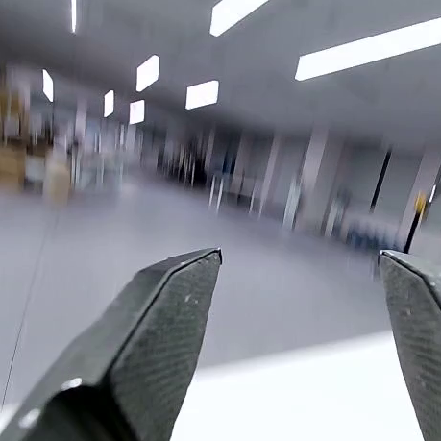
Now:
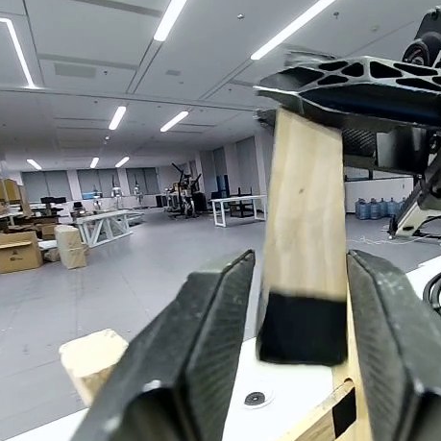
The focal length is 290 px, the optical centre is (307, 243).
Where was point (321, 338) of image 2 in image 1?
moved
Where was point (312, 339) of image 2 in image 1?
moved
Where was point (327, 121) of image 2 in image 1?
moved
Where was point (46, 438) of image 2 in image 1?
out of view
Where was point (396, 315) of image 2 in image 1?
on the gripper
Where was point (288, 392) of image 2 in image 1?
out of view
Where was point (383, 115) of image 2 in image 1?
moved
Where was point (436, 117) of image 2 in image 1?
moved
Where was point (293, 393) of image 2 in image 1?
out of view
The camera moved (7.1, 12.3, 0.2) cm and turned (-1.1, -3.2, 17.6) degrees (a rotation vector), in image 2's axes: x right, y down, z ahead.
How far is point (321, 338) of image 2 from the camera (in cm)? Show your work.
Same point in image 1: it moved, so can't triangulate
Estimated depth ≈ 9.4 cm
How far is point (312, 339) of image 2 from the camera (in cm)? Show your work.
Same point in image 1: it moved, so can't triangulate
Estimated depth ≈ 9.4 cm
